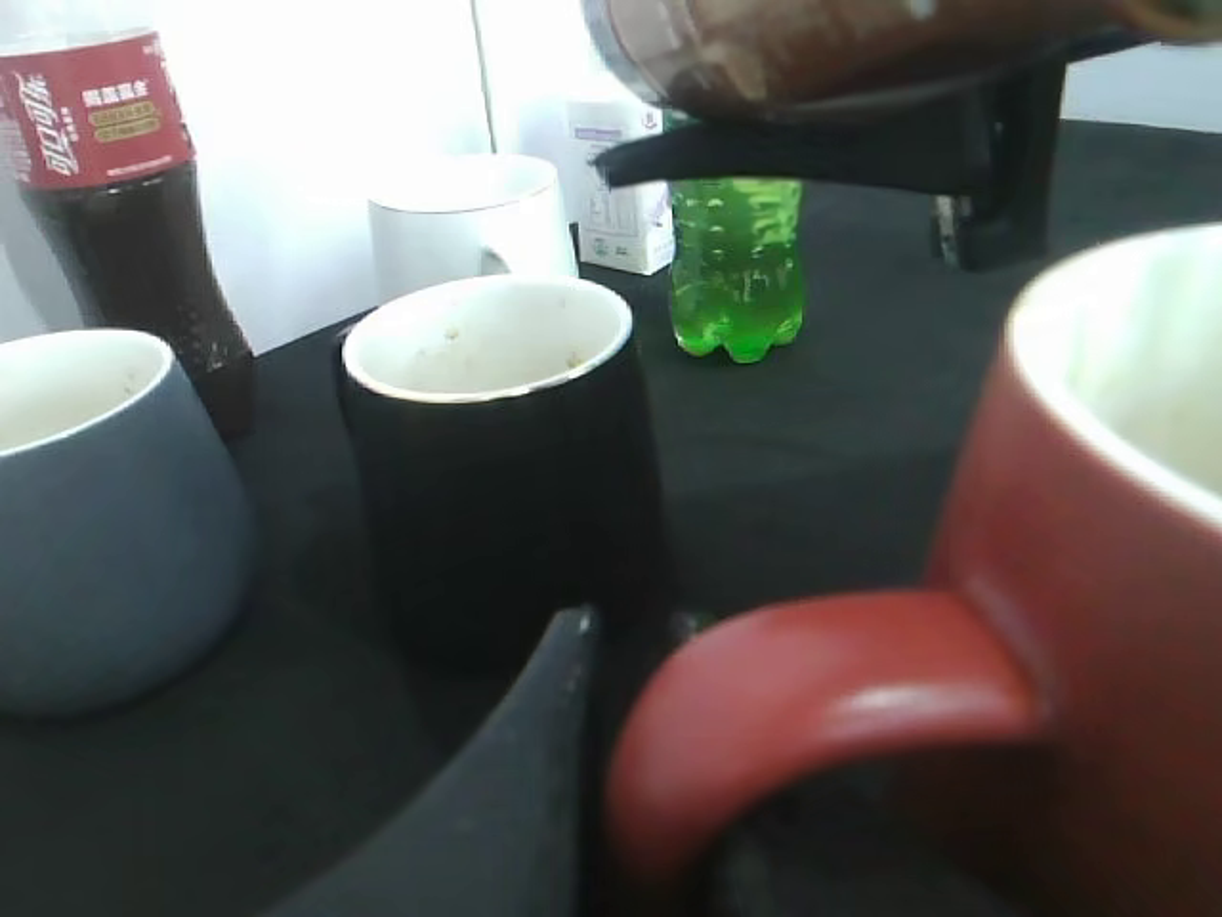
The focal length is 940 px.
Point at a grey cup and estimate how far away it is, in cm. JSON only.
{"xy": [125, 514], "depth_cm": 23.9}
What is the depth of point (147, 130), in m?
0.330
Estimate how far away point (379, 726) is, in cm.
24.0
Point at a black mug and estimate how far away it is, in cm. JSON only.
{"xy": [493, 400], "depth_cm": 22.3}
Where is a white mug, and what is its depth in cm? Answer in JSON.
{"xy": [451, 218], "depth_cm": 36.1}
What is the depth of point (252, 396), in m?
0.390
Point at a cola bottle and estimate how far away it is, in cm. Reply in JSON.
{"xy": [100, 148], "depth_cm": 32.0}
